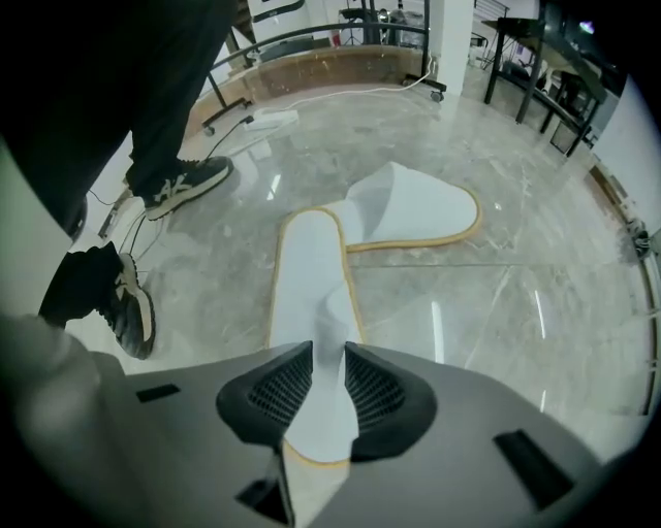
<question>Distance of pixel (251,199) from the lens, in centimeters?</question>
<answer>Looks like 25.7 centimeters.</answer>
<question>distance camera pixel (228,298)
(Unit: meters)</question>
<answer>It's roughly 0.180 meters from the lens.</answer>
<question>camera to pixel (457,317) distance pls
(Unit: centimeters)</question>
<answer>About 13.4 centimeters.</answer>
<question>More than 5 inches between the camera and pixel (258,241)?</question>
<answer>yes</answer>
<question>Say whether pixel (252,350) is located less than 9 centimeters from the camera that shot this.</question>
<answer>no</answer>
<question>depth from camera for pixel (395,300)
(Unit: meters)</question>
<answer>Pixel (395,300) sits about 0.153 meters away.</answer>
